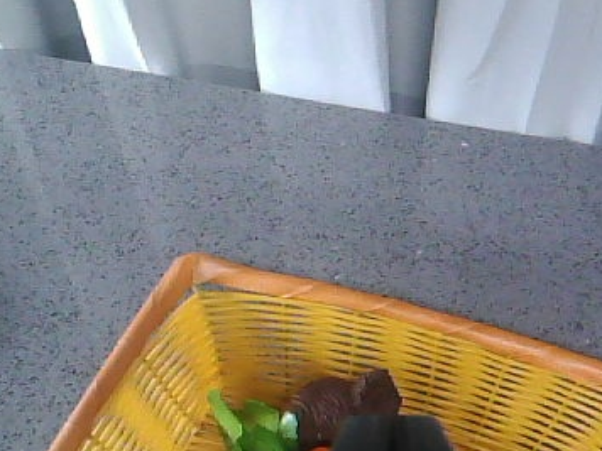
In this picture, how far from the camera is the yellow lattice basket @ <597, 429>, in cm?
Answer: 42.4 cm
Distance between the point at <369, 299> and the yellow lattice basket @ <597, 429> please
(in cm)
Answer: 14.0 cm
The point at <354, 271> closer than the point at <369, 299>?
Answer: no
